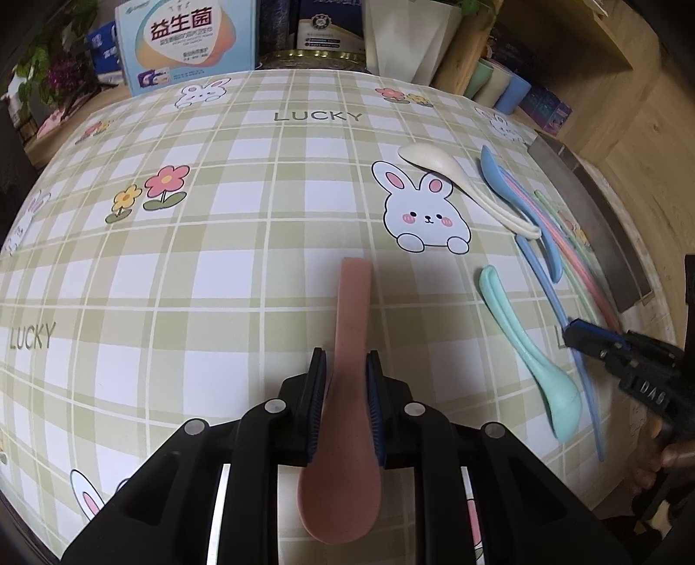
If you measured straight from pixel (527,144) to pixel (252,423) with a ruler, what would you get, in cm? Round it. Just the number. 50
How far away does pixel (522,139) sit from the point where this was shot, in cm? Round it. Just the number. 32
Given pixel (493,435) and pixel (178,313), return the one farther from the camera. pixel (178,313)
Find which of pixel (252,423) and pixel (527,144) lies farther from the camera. pixel (527,144)
